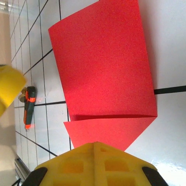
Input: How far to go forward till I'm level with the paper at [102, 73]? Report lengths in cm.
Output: 6.9cm.
